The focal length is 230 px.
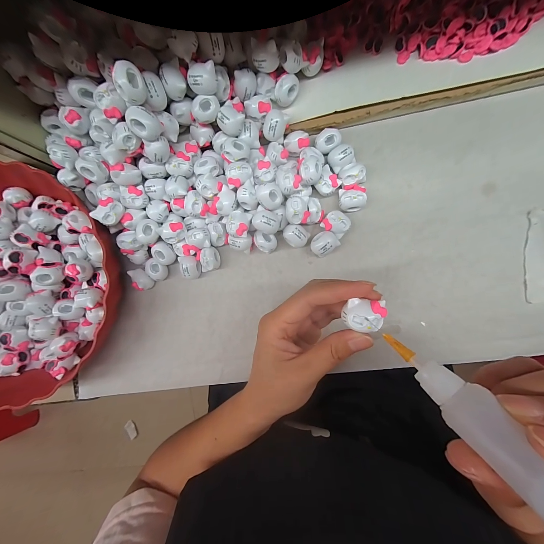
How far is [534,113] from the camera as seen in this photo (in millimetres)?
211

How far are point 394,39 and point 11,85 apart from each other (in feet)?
1.121

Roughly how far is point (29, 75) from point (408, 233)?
0.360 metres

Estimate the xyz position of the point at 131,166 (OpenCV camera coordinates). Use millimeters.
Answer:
(-134, -100, 217)

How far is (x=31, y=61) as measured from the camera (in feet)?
0.605

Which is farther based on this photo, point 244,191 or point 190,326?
point 190,326

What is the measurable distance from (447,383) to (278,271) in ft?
0.544

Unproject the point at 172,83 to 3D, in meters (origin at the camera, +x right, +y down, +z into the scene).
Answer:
(-0.082, -0.155, 0.188)

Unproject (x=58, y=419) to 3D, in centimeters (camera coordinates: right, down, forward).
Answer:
(-124.5, 86.1, 133.7)

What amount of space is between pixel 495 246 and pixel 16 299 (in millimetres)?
466

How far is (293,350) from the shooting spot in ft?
0.528

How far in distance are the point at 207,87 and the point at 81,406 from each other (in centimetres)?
193.0

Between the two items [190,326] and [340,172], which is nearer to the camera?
[340,172]

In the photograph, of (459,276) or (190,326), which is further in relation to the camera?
(190,326)

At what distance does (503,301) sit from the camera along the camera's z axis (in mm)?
210

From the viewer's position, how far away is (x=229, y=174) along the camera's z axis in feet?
0.698

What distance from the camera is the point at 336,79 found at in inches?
8.64

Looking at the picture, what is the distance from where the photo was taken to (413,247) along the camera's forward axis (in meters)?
0.226

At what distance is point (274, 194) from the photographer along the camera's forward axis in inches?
8.32

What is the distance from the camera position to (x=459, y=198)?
22.0cm

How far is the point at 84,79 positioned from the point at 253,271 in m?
0.211
